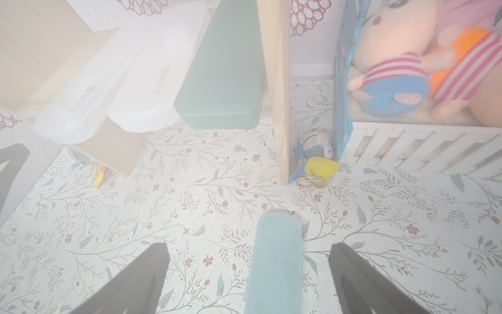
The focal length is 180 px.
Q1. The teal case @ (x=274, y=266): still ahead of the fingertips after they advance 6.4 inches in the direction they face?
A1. nope

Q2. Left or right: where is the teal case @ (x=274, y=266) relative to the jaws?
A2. right

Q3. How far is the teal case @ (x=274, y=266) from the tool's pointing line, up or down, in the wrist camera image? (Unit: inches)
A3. 7.0 down

